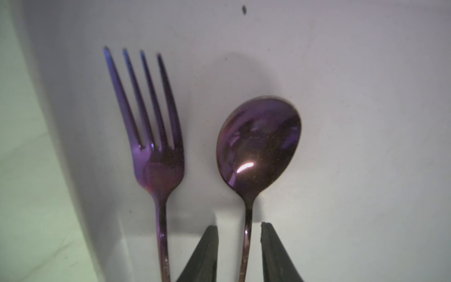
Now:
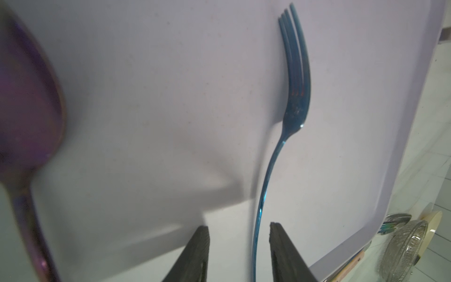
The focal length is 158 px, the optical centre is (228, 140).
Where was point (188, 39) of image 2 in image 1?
[355, 114]
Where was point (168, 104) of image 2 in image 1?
[329, 156]
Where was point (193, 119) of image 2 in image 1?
[340, 167]
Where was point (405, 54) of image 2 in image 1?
out of view
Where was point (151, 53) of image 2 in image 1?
[330, 124]
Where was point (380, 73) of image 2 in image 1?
out of view
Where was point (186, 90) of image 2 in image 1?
[343, 147]
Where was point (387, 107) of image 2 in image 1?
out of view
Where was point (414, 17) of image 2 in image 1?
out of view
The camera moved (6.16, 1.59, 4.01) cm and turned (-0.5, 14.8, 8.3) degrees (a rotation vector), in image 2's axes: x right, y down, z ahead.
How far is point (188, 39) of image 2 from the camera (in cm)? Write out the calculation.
In image 1: (355, 114)
Lens distortion: small, but non-square pixels can throw off triangulation
Estimated depth ≈ 6.6 cm
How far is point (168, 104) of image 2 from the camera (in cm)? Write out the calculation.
In image 1: (329, 156)
Lens distortion: small
Without the rotation = (329, 156) rotated by (0.5, -14.8, -8.3) degrees = (280, 143)
Shift in x = 280 - 168 = 112 px
Pixels from centre = 280 - 228 = 52 px
Depth = (focal length * move right - pixels from centre * move ahead) / shift = (158 * 6.16 - 52 * 4.01) / 112 = (973.28 - 208.52) / 112 = 764.76 / 112 = 6.8 cm
